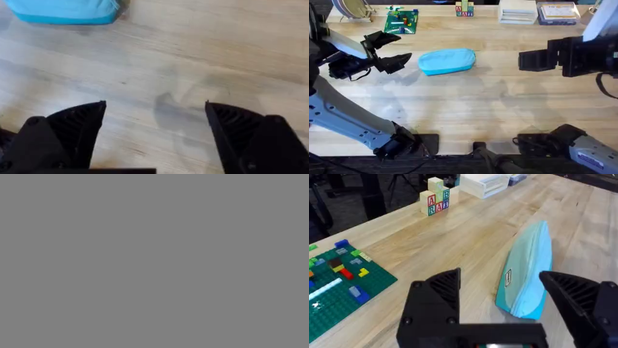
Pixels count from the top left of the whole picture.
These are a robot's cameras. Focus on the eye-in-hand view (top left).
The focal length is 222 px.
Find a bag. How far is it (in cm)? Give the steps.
Location: (56, 2)
Opposite edges: (5, 2), (128, 2)
Apparent span = 128 − 5 = 123 px
Physical span ≈ 23.0 cm
Distance = focal length × physical span / apparent span = 222 × 23.0 / 123 = 41.5 cm
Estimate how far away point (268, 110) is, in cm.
39.6
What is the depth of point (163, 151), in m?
0.433
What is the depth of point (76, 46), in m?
0.460
